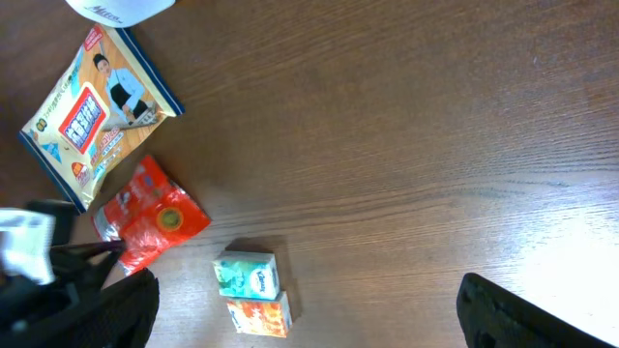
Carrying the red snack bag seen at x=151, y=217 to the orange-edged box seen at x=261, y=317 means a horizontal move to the right in the frame.
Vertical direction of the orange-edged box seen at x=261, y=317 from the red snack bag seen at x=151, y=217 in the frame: down
